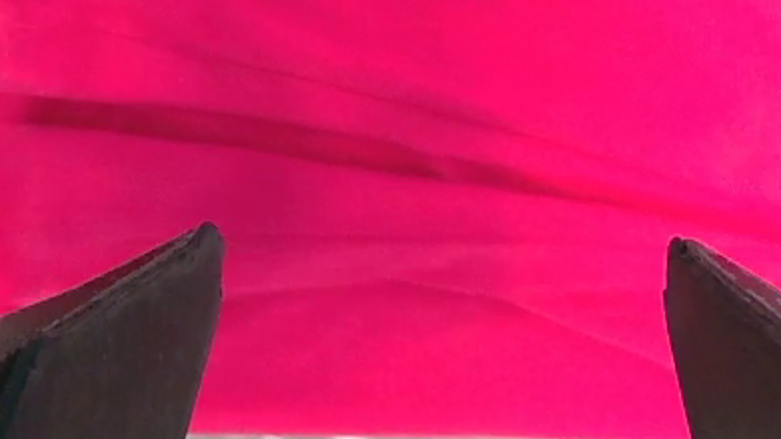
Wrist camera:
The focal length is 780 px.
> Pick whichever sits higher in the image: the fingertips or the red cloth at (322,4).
the red cloth at (322,4)
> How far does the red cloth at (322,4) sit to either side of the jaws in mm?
left by 35
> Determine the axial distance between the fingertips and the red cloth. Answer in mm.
81
